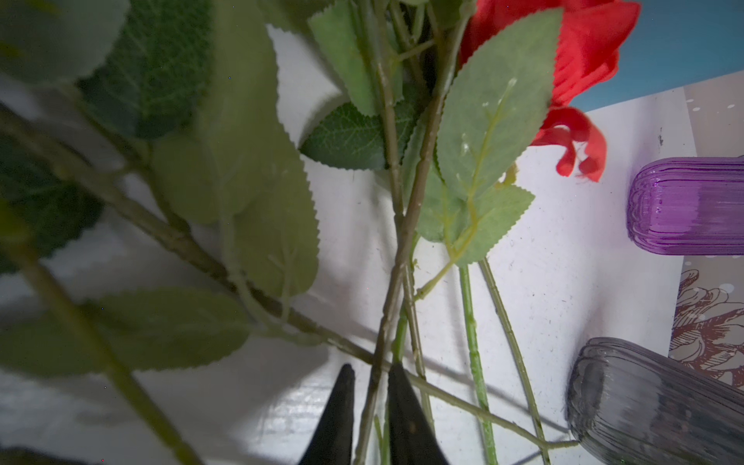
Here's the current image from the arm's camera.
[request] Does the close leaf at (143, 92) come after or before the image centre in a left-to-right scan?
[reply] before
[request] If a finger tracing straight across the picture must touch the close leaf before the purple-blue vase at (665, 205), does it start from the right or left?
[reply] left
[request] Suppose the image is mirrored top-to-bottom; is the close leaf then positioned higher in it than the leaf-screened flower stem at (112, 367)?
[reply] no
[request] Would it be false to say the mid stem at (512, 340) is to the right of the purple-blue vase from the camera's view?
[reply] yes
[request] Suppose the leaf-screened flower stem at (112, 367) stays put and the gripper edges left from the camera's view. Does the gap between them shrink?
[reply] yes
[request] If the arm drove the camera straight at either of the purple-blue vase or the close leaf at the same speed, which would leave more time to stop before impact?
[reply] the purple-blue vase
